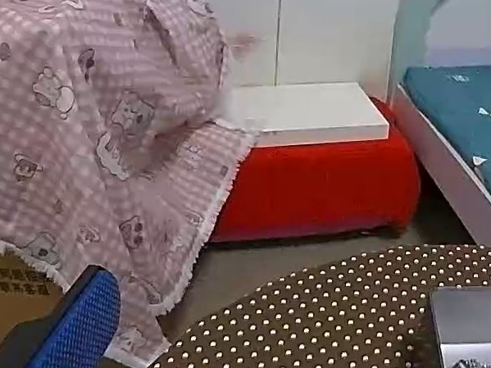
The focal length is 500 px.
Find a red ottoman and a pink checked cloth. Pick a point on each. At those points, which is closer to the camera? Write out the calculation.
Red ottoman: at (288, 191), depth ~ 134.7 cm
Pink checked cloth: at (47, 102), depth ~ 68.5 cm
Compare the depths: 68.5 < 134.7
Answer: pink checked cloth
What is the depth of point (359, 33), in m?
1.571
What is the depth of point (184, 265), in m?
1.029
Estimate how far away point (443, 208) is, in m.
1.631
